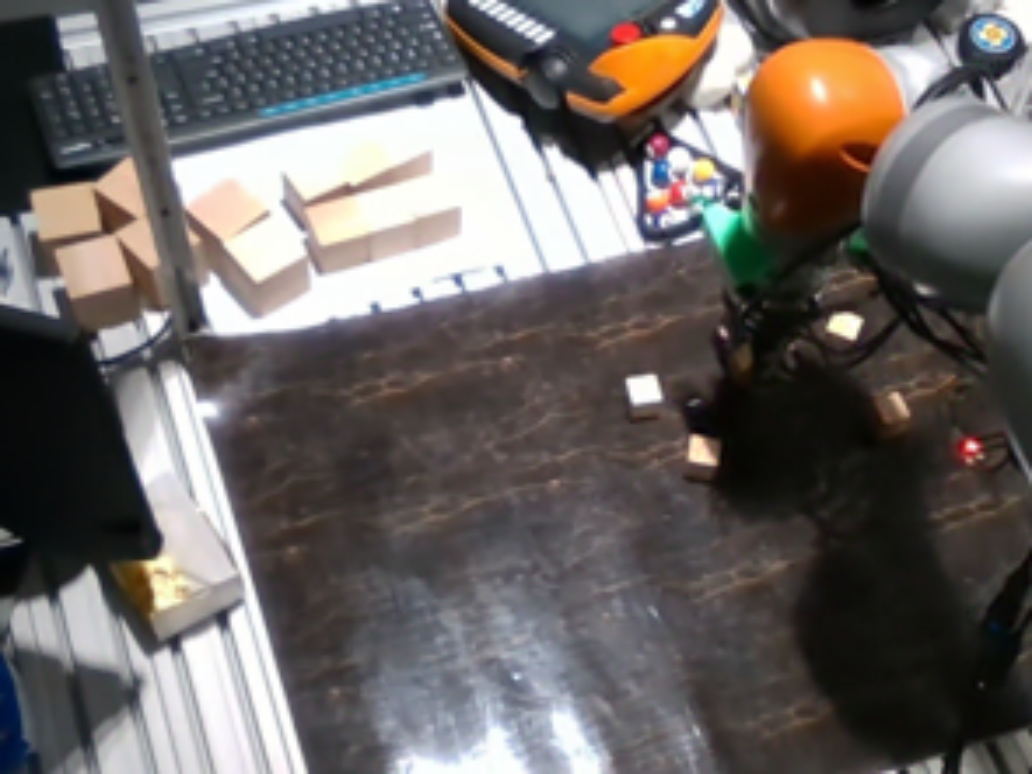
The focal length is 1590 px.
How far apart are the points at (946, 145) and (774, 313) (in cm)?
40.2
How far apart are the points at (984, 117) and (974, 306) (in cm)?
12.4
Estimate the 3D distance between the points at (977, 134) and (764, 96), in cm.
21.5
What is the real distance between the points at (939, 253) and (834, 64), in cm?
22.0
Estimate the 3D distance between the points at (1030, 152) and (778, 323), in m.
0.45
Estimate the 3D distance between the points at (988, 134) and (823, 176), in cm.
18.8
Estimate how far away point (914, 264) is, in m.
1.07
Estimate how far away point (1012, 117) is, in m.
1.06
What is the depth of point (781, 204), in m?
1.26
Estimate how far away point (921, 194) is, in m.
1.05
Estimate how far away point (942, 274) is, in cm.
105.5
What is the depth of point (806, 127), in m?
1.18
